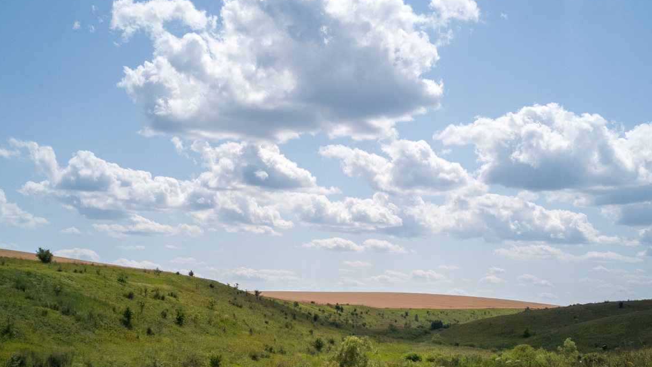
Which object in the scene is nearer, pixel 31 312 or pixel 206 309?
pixel 31 312

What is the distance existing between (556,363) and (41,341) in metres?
31.6

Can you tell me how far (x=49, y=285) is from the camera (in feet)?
141

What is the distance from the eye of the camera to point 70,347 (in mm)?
31797

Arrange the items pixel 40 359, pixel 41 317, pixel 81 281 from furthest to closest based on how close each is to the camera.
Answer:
1. pixel 81 281
2. pixel 41 317
3. pixel 40 359

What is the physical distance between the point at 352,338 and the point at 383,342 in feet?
124

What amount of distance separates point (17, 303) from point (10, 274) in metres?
6.96

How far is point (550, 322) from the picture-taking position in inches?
2862

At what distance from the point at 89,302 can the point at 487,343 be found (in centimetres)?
5176

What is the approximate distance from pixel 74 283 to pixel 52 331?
13.3 metres

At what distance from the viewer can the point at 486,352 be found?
138 ft

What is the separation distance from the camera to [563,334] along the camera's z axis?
5894cm

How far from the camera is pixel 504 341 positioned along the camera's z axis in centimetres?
6558

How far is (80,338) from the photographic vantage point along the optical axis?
34.4 m

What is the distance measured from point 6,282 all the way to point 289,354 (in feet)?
76.4

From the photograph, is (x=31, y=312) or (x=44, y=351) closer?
(x=44, y=351)

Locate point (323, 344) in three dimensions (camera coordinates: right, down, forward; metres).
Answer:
(-0.11, 17.16, 49.35)

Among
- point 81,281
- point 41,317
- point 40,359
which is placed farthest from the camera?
point 81,281

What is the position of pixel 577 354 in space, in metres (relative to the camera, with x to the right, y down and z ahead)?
(10.05, 6.83, 17.81)

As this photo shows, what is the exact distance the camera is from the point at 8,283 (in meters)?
40.0

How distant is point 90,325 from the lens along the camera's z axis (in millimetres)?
37640

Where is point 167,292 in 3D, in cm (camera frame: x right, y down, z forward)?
(-1813, 1298, 5675)

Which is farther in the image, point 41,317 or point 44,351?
point 41,317
